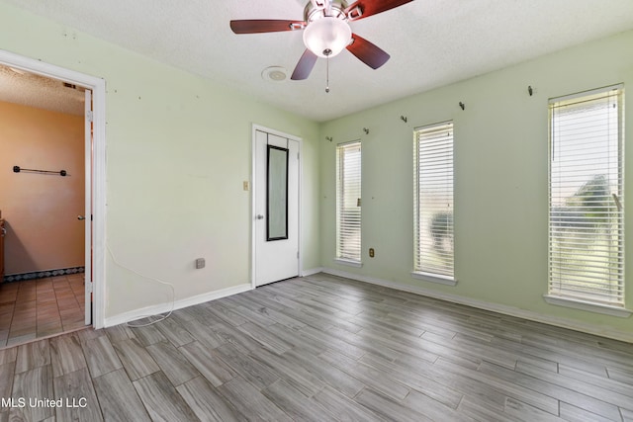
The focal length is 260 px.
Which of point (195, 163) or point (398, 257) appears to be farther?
point (398, 257)

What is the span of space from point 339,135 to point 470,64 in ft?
6.47

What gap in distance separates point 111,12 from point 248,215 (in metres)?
2.25

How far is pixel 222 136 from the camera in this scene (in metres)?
3.16

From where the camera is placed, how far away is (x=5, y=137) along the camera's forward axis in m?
3.62

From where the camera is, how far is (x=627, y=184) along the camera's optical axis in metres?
2.15

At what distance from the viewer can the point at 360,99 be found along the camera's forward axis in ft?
11.4

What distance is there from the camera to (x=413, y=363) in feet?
6.03

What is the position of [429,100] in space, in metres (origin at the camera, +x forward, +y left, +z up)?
(3.21, -1.39, 1.36)

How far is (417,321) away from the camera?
2.51 metres

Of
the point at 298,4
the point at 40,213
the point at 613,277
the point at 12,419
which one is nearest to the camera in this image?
the point at 12,419

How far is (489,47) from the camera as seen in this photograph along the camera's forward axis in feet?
7.75

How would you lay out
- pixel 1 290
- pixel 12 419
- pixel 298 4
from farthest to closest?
1. pixel 1 290
2. pixel 298 4
3. pixel 12 419

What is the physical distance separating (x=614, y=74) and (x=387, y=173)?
7.15ft

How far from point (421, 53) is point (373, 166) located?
61.3 inches

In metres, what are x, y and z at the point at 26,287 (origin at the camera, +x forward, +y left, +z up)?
(3.43, 3.81, -1.00)

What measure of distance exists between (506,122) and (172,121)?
11.4 feet

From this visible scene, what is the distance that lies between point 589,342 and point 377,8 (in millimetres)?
2966

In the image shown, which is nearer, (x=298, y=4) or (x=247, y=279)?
(x=298, y=4)

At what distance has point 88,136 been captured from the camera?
92.6 inches

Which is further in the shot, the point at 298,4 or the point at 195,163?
the point at 195,163

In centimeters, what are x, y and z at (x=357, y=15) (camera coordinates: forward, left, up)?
(157, -25, 118)

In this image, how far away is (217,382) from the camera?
1.63 meters
